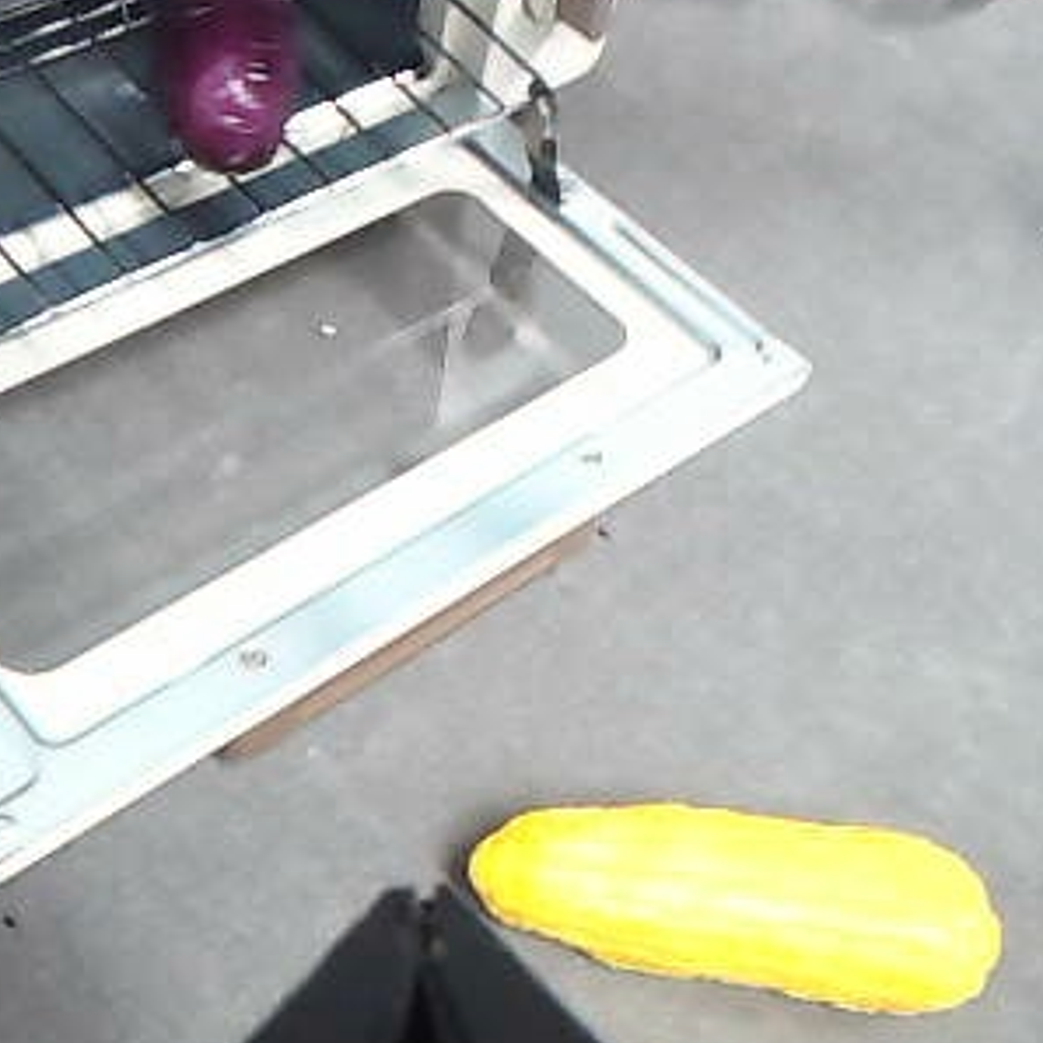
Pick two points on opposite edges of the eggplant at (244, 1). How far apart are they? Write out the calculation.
True size: about 4.0 cm
Edge pixels: (163, 0), (292, 2)
Size in pixels = sqrt((292 - 163)^2 + (2 - 0)^2) = 129 px
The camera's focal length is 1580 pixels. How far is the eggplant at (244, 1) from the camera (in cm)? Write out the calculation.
Distance from the camera = focal length * true size / size in pixels = 1580 * 4.0 / 129 = 49.0 cm
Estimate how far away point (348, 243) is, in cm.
55.8
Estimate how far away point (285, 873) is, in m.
0.421
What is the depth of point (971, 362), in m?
0.571
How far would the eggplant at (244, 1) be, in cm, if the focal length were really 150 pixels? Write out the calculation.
Distance from the camera = focal length * true size / size in pixels = 150 * 4.0 / 129 = 4.7 cm
